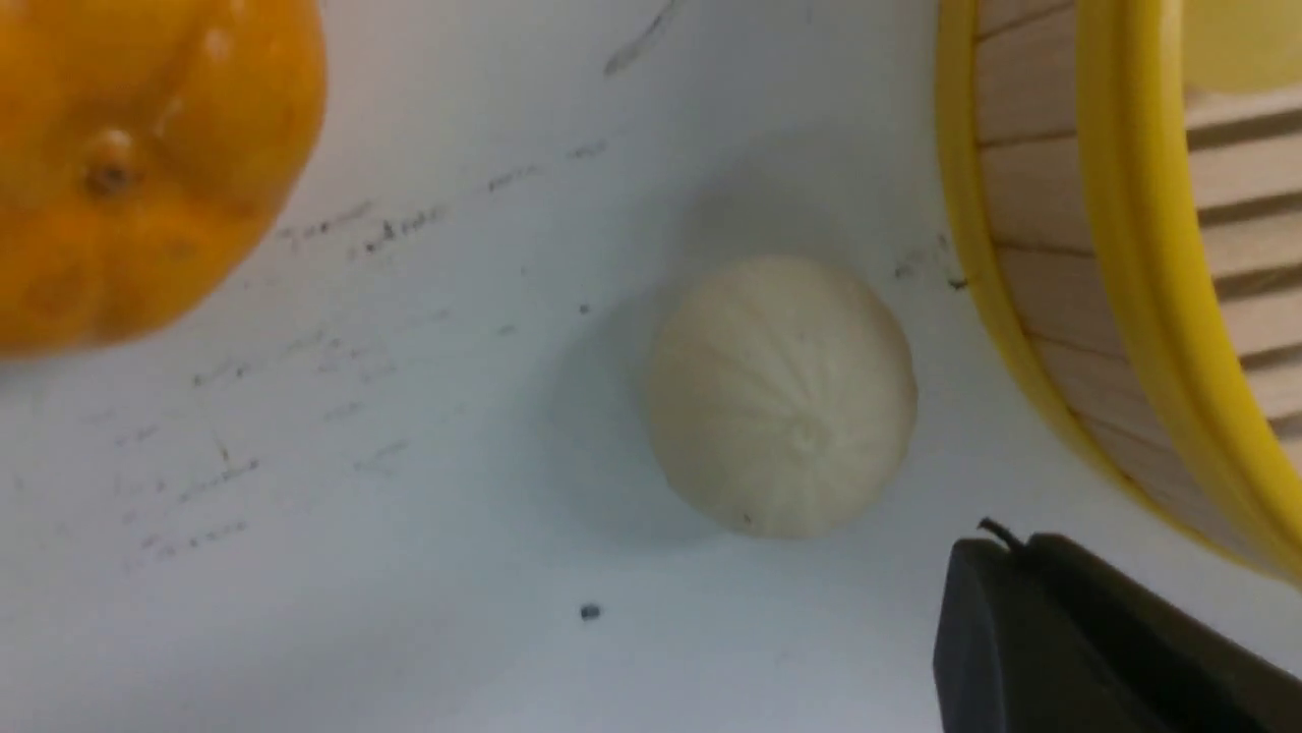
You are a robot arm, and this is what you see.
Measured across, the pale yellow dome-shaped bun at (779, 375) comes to 5.0 cm.
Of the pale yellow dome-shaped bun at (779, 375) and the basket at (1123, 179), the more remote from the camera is the pale yellow dome-shaped bun.
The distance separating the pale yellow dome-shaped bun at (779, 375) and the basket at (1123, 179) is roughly 6.0 cm.
